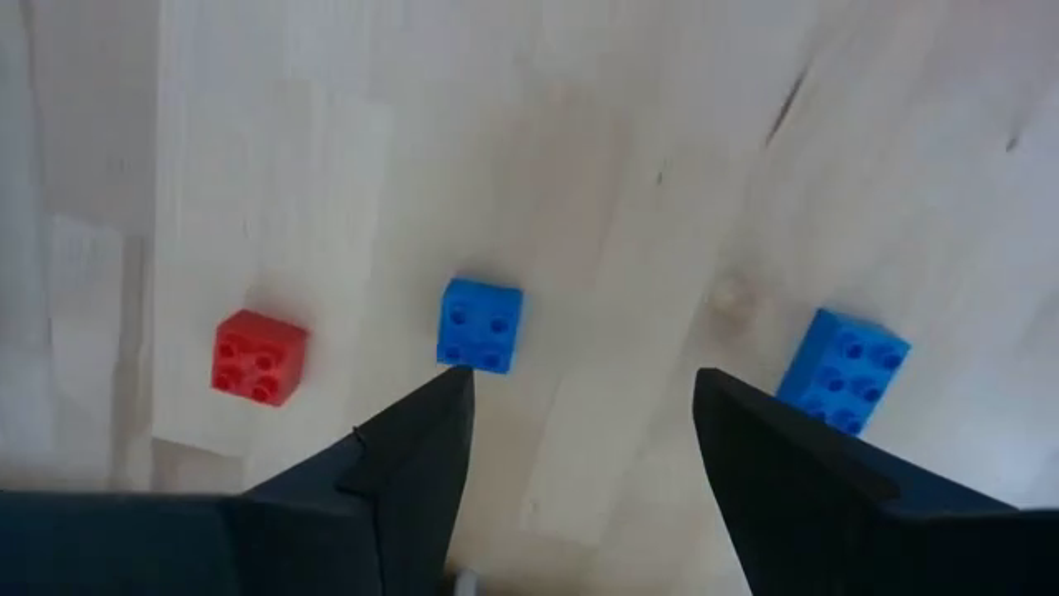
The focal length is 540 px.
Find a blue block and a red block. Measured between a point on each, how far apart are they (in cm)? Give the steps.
Blue block: at (848, 363), depth ≈ 22.2 cm
Red block: at (258, 345), depth ≈ 22.6 cm
Gap in the image plane ≈ 24.8 cm
Depth gap = 22.6 − 22.2 = 0.4 cm
Straight-line distance = √(gap in the image plane² + depth gap²) = √(24.8² + 0.4²) = 24.8 cm
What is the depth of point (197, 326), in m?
0.246
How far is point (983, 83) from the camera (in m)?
0.200
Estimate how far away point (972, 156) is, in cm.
21.0
